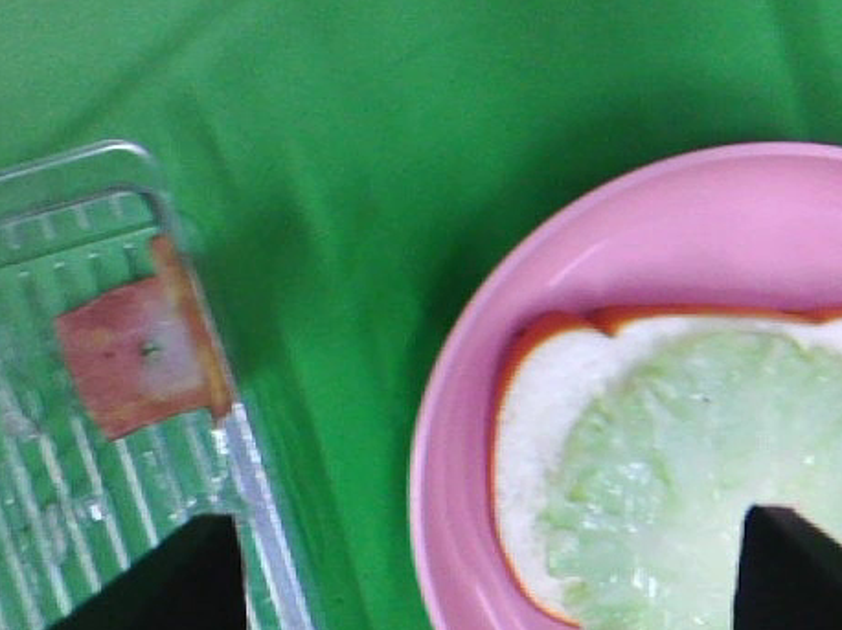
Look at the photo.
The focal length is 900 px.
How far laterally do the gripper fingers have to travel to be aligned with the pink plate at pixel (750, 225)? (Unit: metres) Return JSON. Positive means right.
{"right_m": 0.081}
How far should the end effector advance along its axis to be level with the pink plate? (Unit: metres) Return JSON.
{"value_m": 0.162}
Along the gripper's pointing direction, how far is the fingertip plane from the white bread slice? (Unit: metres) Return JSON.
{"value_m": 0.141}
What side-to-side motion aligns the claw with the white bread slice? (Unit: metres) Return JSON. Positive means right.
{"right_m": 0.025}
